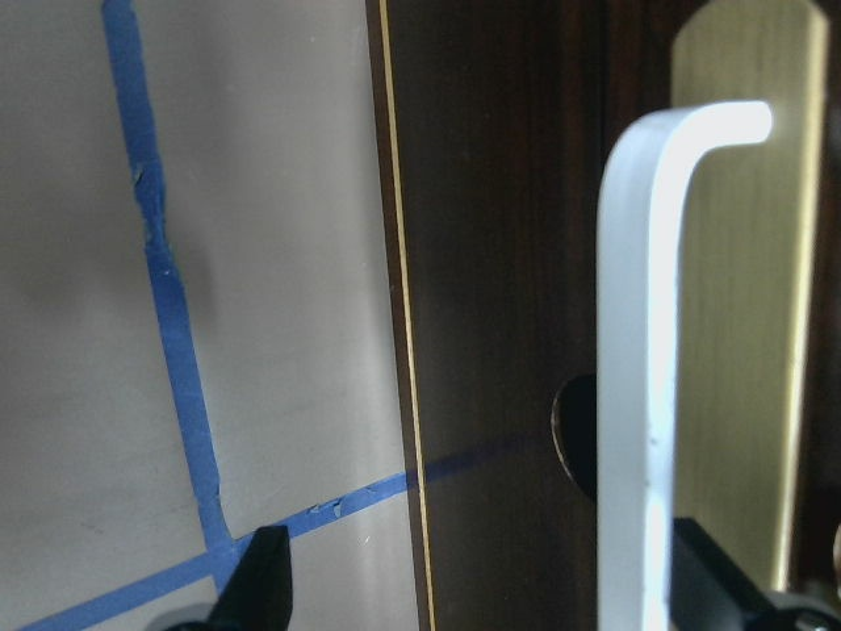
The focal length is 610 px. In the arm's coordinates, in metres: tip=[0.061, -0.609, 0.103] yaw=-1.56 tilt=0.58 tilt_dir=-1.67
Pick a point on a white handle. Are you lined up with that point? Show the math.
White handle: at (655, 157)
Spot straight below the gripper: (312, 422)
Error right in the image: about 0.000 m
Error up in the image: about 0.092 m
Image right, in the arm's axes = (cos(yaw), sin(yaw)) = (cos(-1.56), sin(-1.56)) = (0.011, -1.000)
Image up, in the arm's axes = (-sin(yaw), cos(yaw)) = (1.000, 0.011)
Move = error right * image right + error up * image up = 0.000 * (0.011, -1.000) + 0.092 * (1.000, 0.011) = (0.092, 0.001) m
Goal = tip + move = (0.061, -0.609) + (0.092, 0.001) = (0.153, -0.608) m
Distance to move = sqrt(0.092^2 + 0.001^2) = 0.092 m
Lined up (within 0.02 m)? 0.092 >= 0.02, so no
